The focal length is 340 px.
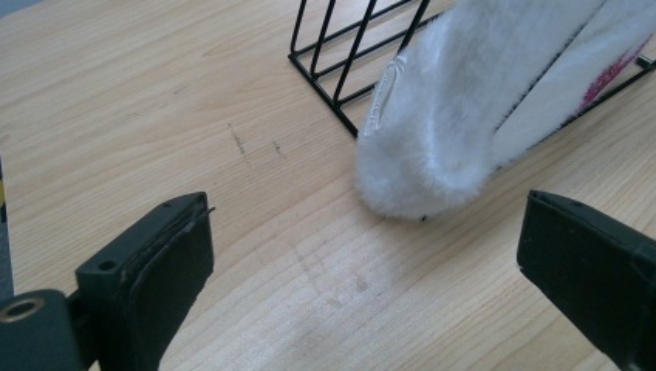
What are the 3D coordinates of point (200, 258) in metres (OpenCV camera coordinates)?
(-0.033, 0.019, 0.086)

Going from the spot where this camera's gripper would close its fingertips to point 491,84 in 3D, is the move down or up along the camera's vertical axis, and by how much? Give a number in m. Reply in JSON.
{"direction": "up", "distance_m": 0.044}

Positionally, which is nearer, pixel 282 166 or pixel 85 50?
pixel 282 166

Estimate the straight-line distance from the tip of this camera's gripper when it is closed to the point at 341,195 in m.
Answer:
0.085

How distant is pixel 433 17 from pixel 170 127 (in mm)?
217

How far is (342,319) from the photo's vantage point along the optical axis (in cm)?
16.7

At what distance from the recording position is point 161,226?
0.242ft

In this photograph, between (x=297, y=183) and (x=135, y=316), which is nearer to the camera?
(x=135, y=316)

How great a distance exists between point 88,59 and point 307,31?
0.188m

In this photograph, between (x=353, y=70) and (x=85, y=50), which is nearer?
(x=353, y=70)

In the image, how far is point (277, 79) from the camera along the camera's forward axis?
250mm

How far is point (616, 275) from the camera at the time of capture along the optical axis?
6.5cm

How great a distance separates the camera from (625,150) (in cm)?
19.5

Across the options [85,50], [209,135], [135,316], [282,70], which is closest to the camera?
[135,316]

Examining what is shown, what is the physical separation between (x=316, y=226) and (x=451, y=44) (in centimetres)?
11.5

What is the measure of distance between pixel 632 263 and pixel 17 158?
33.2 centimetres

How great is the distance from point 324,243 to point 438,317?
69 mm

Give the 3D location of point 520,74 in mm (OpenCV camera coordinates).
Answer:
(70, -40, 121)

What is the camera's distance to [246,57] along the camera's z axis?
0.265 metres

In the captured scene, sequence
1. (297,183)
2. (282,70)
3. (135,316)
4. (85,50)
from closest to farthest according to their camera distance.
(135,316), (297,183), (282,70), (85,50)

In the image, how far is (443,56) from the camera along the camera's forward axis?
121mm

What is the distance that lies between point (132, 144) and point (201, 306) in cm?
13.0

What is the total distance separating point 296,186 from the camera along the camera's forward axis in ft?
0.672

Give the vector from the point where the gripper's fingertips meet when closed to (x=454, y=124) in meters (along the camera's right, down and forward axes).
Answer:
(0.037, -0.030, 0.010)

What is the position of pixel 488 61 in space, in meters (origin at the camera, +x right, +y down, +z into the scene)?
(0.056, -0.044, 0.118)

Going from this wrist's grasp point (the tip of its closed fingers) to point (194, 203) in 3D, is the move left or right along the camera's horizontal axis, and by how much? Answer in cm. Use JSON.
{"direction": "left", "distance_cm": 4.4}

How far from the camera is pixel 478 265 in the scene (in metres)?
0.172
